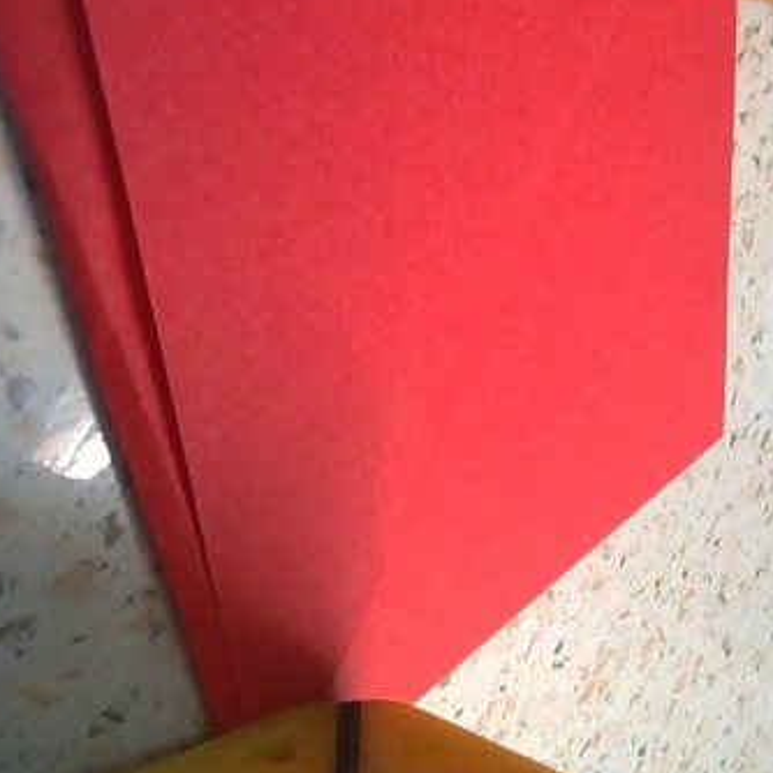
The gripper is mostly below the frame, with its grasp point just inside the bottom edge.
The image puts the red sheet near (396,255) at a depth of 8 cm.
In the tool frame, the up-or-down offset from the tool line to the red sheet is 5 cm up.
